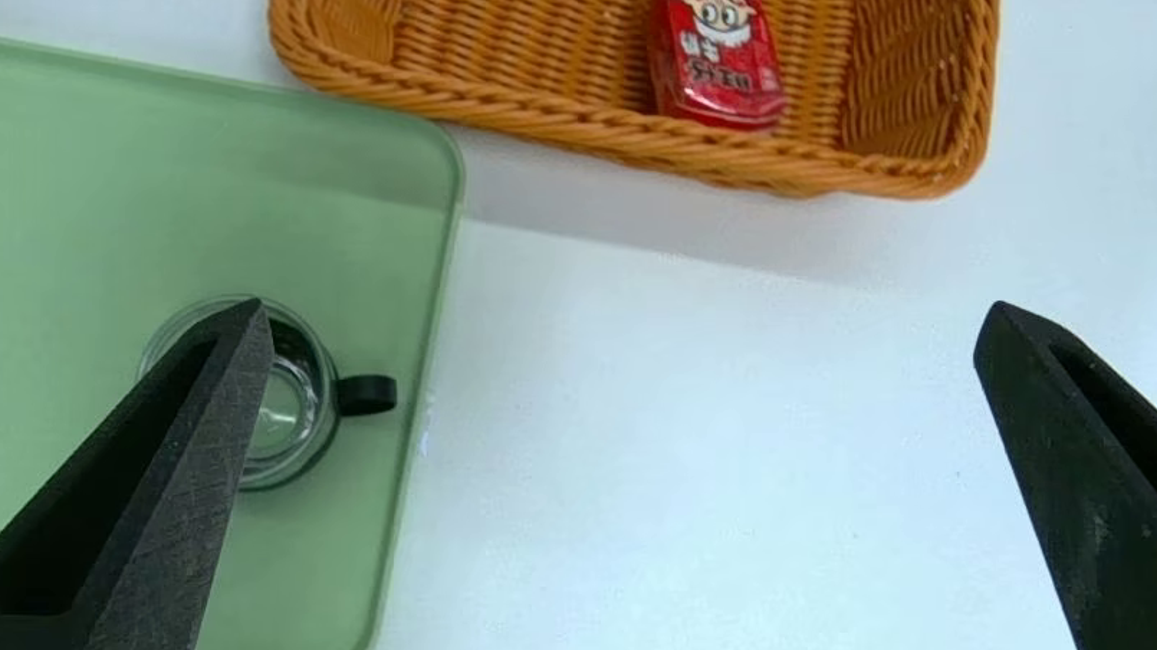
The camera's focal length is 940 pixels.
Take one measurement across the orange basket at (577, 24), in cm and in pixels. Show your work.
Physical size ~ 29.8 cm
Edges: (270, 24), (996, 24)
Size in the image = 996 - 270 = 726 px
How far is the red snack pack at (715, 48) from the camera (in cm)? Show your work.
Physical size ~ 5.7 cm
Edges: (648, 39), (777, 57)
Size in the image = sqrt((777 - 648)**2 + (57 - 39)**2) = 130 px
Depth = focal length * physical size / size in the image = 940 * 5.7 / 130 = 41.2 cm
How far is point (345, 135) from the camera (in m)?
0.449
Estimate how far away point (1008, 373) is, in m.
0.110
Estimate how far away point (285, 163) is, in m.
0.443
